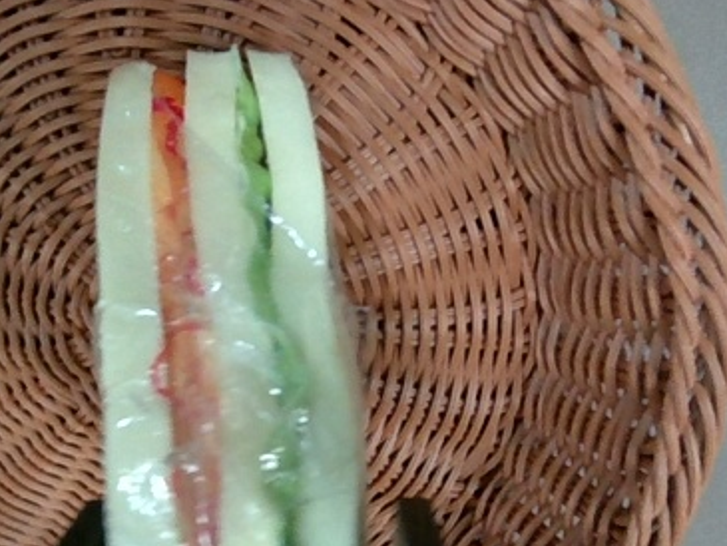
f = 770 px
Tell which is farther away: the sandwich at (236, 395) or the basket at (548, 196).
=> basket
I'd like the distance from the camera to the point at (698, 375). Use cm. Roughly is fine. Leave out the unit.
=> 18
Q: distance between the basket at (548, 196) and the point at (311, 353)? Use cm. Roughly is fine. Leave out the unit.
=> 9
Nearer to camera: the point at (367, 258), or the point at (196, 389)?
=> point at (196, 389)
At what distance from the camera does the point at (311, 353) appear? Use cm. Roughly is fine. Leave out the unit.
=> 15
Estimate the distance between the camera and the point at (261, 182). Use cm. Roughly is fine. Leave out the unit.
=> 16
